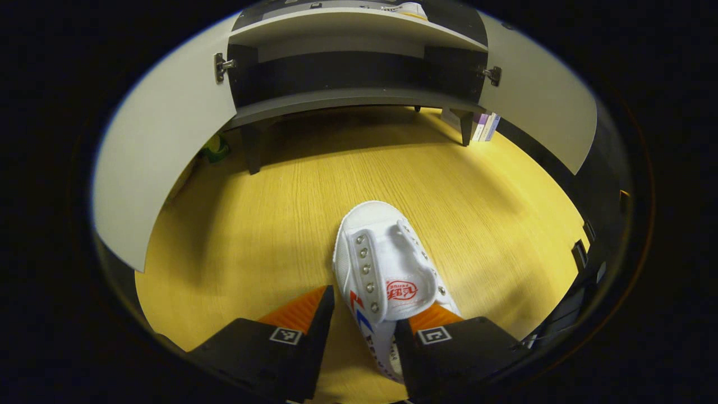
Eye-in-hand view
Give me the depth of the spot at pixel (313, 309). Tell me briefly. Somewhere near 97mm.
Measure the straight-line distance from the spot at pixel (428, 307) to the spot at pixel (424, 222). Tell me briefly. It's about 144mm.
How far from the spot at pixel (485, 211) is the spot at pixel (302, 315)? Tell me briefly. I get 291mm.
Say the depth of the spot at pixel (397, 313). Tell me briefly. It's about 92mm away.
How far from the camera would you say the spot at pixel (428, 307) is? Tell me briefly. The camera is 93mm from the spot at pixel (428, 307).
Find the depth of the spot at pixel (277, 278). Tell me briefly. It's roughly 165mm from the lens.
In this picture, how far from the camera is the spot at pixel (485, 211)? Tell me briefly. Estimated at 237mm.
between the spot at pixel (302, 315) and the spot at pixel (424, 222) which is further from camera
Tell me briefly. The spot at pixel (424, 222), I'd say.
